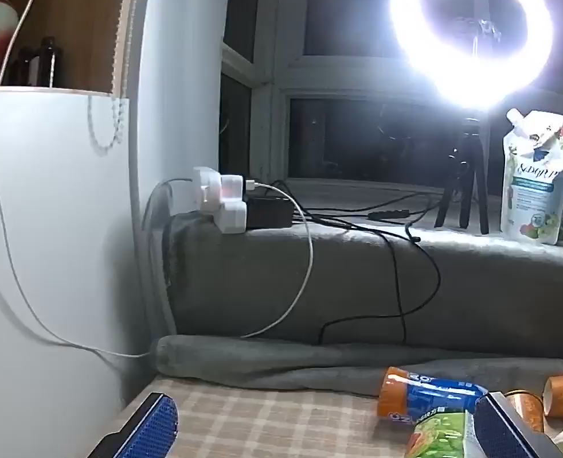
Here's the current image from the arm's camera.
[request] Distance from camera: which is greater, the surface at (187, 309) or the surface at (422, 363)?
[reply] The surface at (187, 309).
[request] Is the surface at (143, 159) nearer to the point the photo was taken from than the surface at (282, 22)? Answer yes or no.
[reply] Yes.
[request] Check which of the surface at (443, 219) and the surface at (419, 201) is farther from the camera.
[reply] The surface at (419, 201).
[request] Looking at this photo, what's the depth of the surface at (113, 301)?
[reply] 45.4 cm.
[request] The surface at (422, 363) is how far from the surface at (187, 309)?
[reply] 34.1 cm.
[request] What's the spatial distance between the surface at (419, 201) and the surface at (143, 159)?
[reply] 89.3 cm.
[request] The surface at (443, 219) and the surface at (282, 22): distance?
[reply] 94.2 cm.
